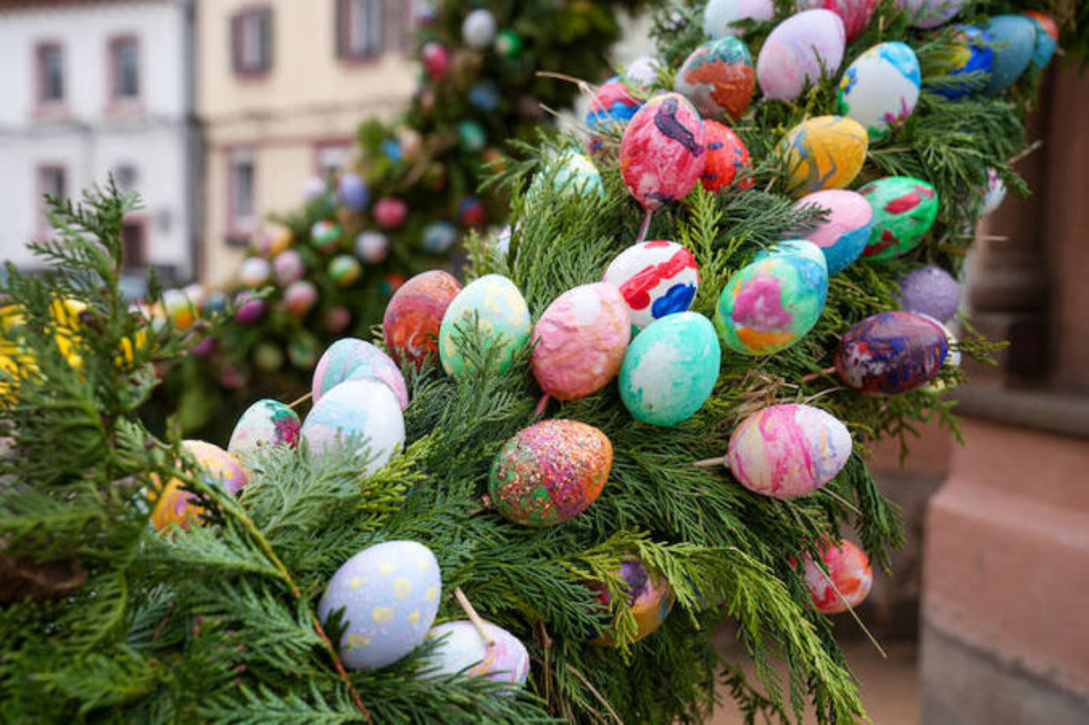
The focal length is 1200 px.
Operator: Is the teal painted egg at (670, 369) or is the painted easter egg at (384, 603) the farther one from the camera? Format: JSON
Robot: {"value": "teal painted egg"}
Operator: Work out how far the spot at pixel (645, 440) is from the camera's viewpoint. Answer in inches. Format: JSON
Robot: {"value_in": 23.6}
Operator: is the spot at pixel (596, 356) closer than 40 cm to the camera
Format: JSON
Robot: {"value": false}
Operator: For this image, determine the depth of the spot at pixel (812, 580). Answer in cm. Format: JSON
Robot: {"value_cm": 64.0}
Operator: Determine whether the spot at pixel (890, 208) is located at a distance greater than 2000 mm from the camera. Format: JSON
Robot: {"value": false}
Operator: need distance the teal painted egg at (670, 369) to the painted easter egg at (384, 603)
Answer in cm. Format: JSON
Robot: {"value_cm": 17.7}
